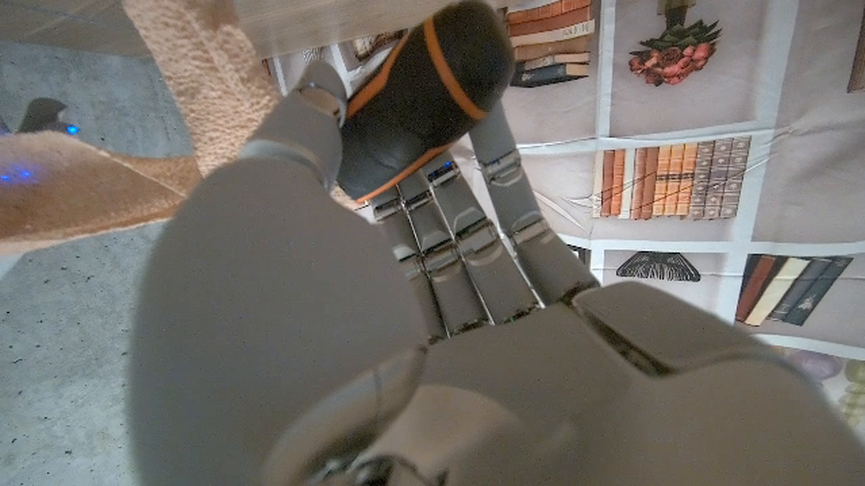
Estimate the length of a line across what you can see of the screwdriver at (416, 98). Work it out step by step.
True size ≈ 3.6 cm
Edge pixels: (381, 64), (458, 140)
Size in the image = √((458 − 381)² + (140 − 64)²) = 108 px
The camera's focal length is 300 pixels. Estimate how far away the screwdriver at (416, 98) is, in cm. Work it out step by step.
Distance from the camera = focal length × true size / size in the image = 300 × 3.6 / 108 = 10.0 cm
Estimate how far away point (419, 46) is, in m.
0.094
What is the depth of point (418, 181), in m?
0.135
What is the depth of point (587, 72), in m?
0.463
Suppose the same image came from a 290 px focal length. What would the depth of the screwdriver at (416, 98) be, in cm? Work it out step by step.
Distance from the camera = focal length × true size / size in the image = 290 × 3.6 / 108 = 9.7 cm
